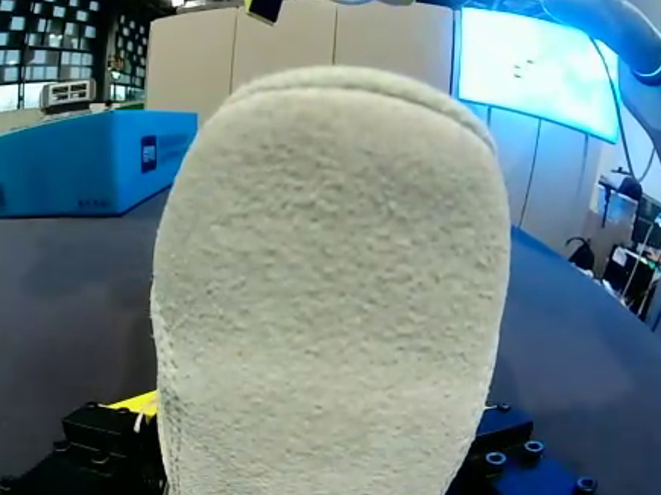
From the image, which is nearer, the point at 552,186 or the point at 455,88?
the point at 455,88

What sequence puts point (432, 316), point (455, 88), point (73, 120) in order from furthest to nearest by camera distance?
point (455, 88)
point (73, 120)
point (432, 316)

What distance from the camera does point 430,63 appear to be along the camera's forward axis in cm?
183.8

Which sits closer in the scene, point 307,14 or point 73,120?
point 73,120

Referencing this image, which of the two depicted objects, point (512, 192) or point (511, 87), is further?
point (512, 192)

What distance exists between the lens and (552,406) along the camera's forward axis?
138 mm

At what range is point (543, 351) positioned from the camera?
0.613ft

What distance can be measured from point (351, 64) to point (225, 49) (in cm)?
98.1

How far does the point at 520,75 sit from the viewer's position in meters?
1.475

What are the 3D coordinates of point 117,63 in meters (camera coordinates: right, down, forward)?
(-3.780, -3.534, 4.242)

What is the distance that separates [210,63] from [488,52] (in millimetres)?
1992

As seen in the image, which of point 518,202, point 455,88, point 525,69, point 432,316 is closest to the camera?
point 432,316

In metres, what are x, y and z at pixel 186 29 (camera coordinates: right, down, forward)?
(-1.118, -1.827, 1.997)

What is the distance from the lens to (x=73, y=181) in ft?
1.059

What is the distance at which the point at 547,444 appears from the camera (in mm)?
112

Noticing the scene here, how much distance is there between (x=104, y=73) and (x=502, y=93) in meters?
6.198

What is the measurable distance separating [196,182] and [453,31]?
7.835ft

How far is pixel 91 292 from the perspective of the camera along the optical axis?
7.48 inches

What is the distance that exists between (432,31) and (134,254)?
2280 mm

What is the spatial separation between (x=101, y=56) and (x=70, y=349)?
6700 millimetres

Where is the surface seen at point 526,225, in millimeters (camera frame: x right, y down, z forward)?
(1602, -202, 2270)

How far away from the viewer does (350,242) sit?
0.134ft

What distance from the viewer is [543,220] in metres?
2.234
